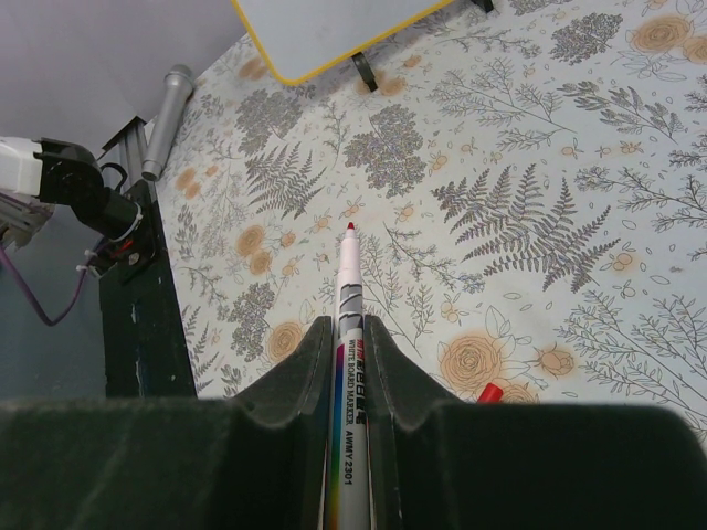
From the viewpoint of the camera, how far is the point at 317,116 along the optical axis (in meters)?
0.540

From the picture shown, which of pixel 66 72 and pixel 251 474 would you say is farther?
pixel 66 72

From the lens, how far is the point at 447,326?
1.075 feet

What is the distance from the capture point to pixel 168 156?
27.23 inches

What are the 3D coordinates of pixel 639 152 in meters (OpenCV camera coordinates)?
(0.210, -0.086, 0.316)

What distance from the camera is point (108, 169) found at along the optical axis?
792 mm

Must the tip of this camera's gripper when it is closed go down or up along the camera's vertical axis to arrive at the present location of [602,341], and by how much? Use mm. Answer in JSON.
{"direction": "down", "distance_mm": 26}

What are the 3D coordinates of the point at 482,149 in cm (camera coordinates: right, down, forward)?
(11.5, -10.8, 38.9)

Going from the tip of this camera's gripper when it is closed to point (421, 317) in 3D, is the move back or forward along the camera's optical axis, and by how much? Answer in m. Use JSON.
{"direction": "forward", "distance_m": 0.193}

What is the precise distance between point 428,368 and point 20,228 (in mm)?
857

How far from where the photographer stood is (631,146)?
0.321m

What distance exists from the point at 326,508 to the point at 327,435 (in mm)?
17

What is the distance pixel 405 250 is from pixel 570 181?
14.0 centimetres

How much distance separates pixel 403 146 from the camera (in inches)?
17.30

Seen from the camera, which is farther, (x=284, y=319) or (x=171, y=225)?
(x=171, y=225)

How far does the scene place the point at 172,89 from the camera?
72.8 cm

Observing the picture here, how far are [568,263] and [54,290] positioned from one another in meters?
0.729

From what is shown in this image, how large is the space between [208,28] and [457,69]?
537 millimetres

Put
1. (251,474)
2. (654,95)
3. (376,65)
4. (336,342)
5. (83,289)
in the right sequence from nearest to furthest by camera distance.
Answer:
1. (251,474)
2. (336,342)
3. (654,95)
4. (376,65)
5. (83,289)

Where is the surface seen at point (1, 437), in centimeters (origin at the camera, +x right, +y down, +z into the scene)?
(-2.7, 1.3, 3.3)

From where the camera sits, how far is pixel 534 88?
15.40 inches

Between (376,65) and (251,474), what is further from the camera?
(376,65)

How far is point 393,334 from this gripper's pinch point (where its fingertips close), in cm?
20.3

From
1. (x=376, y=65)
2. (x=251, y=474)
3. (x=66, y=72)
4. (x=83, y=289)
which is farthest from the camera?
(x=66, y=72)

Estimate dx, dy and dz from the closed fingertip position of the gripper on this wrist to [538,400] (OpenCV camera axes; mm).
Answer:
(119, 64, 125)

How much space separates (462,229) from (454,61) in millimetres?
215

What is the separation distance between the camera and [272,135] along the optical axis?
57.1 centimetres
